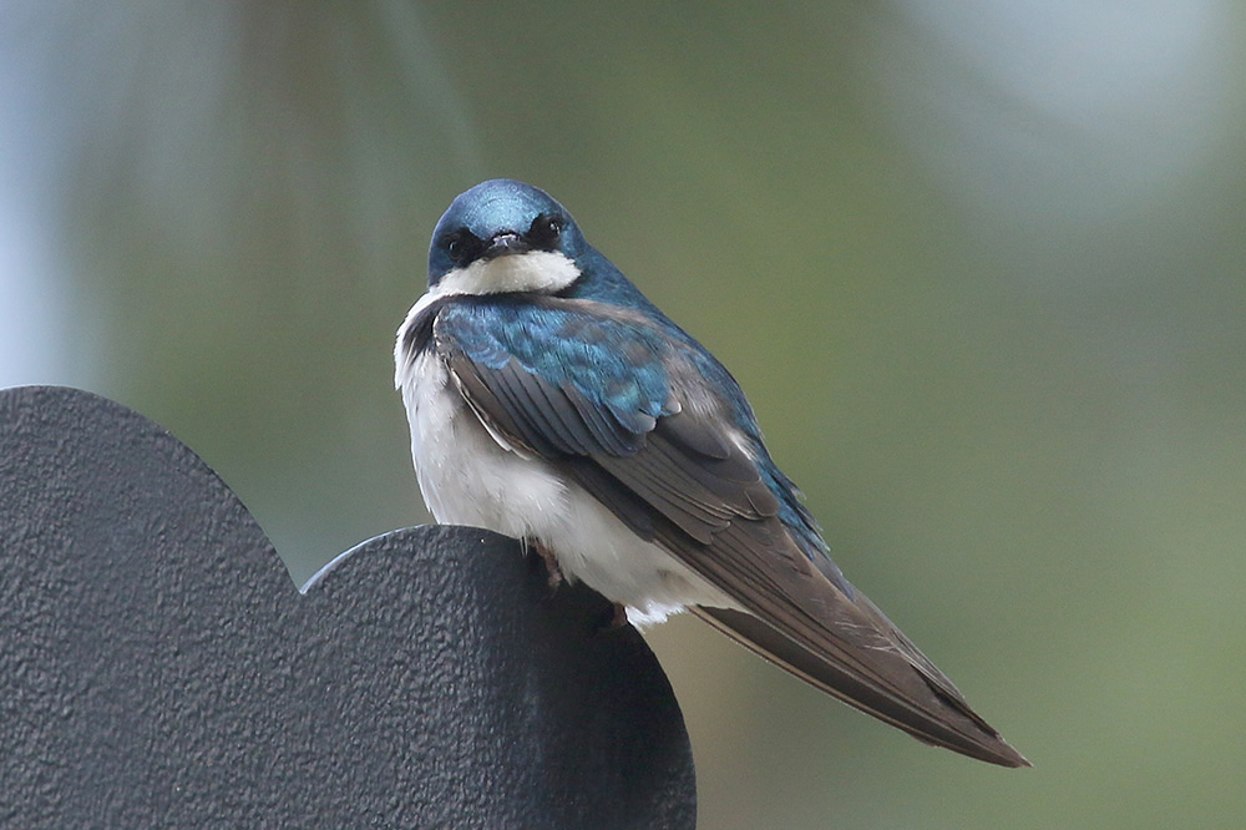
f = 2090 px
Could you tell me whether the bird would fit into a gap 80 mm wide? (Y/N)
Y
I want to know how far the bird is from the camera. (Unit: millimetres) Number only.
322
